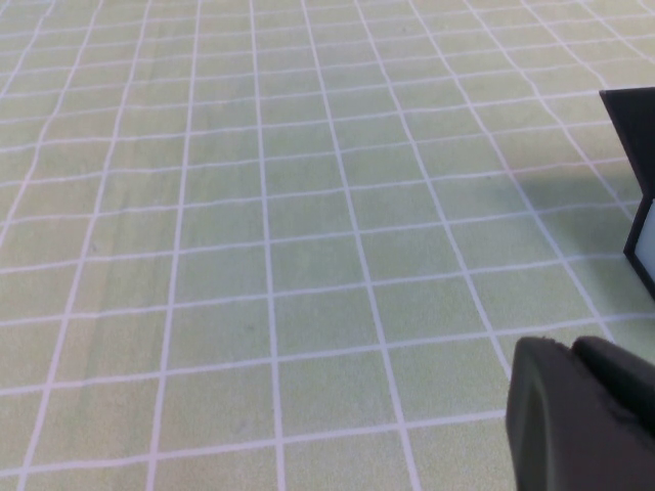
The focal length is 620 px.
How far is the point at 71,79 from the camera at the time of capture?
1.547 feet

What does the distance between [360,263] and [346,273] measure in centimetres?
1.0

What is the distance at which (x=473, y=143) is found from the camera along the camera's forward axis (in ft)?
1.25

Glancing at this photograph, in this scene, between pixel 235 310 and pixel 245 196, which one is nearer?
pixel 235 310

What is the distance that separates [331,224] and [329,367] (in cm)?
9.5

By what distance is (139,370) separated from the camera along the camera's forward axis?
0.882 feet

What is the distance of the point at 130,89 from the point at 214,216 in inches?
6.65

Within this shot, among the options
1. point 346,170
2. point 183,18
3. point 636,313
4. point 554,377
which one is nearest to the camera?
point 554,377

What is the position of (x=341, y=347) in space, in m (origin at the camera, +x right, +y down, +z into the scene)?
(0.008, 0.041, 0.271)

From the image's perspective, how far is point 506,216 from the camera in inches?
12.95

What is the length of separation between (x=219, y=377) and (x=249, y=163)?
16.0cm

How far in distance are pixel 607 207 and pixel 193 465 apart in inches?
9.61

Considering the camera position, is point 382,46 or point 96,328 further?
point 382,46

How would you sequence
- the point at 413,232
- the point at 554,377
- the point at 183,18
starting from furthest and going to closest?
the point at 183,18, the point at 413,232, the point at 554,377

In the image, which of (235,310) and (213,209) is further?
(213,209)

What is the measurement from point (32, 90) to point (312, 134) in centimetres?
22.1

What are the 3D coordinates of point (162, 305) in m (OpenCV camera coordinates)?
(-0.077, 0.025, 0.296)

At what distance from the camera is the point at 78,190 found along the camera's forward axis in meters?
0.37

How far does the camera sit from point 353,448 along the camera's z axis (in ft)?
0.77

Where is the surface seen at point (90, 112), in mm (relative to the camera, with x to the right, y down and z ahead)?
(-162, -99, 434)

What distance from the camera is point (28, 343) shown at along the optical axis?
0.932 feet

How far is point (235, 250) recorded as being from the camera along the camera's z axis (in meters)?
0.32

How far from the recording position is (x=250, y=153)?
0.39 meters
